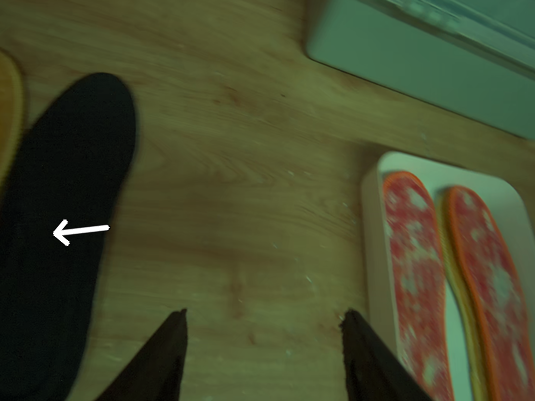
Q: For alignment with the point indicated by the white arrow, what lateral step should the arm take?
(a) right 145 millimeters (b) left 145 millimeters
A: (b)
